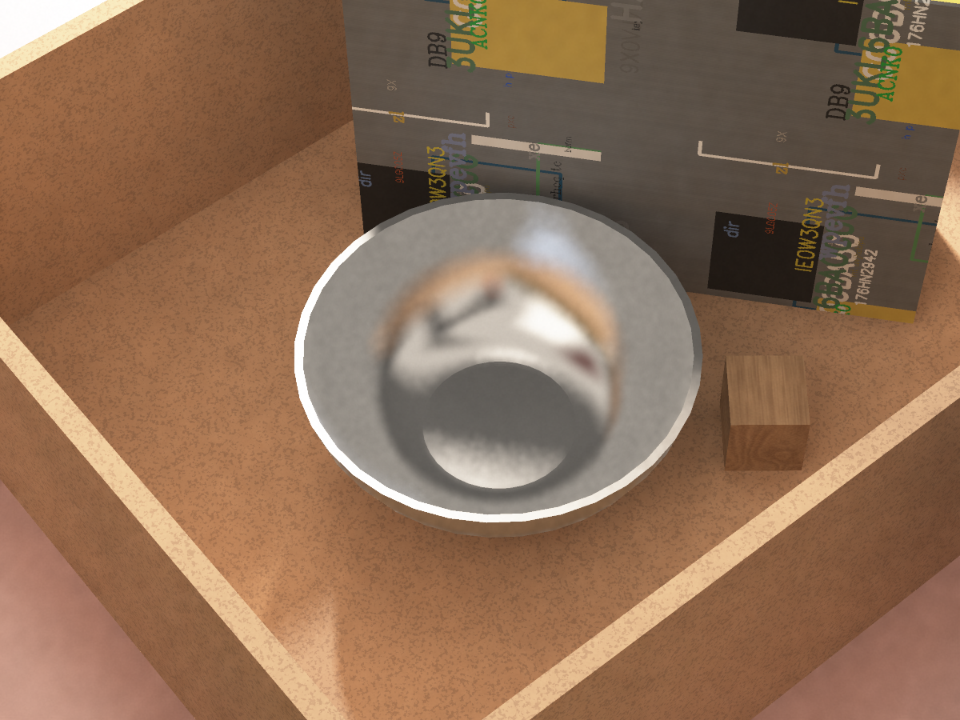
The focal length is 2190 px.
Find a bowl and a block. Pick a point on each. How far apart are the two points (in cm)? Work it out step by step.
Bowl: pixel (498, 362), depth: about 79.3 cm
Block: pixel (764, 413), depth: about 74.8 cm
Gap in the image plane: about 9.2 cm
Depth gap = 79.3 - 74.8 = 4.5 cm
Distance = sqrt(gap in the image plane^2 + depth gap^2) = sqrt(9.2^2 + 4.5^2) = 10.2 cm
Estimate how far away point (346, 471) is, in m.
0.72
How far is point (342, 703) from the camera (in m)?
0.72
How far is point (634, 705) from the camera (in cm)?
63.1
